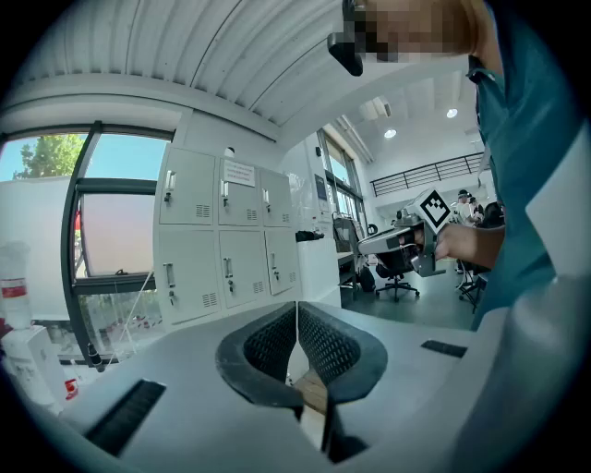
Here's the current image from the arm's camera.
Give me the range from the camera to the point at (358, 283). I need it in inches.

Roughly 90.5 in.

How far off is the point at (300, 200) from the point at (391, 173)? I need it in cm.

Estimated: 547.1 cm.

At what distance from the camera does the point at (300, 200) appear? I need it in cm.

Its depth is about 140.3 cm.

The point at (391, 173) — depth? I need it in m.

The camera is 4.679 m from the point at (391, 173).

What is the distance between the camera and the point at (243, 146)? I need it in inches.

55.4 in.

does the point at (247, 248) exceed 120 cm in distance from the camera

no

